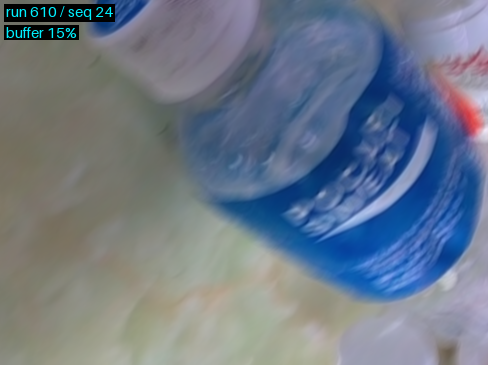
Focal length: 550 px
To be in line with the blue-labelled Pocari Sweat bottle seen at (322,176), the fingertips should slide 2.2 cm to the right.
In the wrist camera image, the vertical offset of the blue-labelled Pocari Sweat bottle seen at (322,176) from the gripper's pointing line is 0.7 cm up.
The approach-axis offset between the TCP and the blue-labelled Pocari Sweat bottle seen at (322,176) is 2.9 cm.
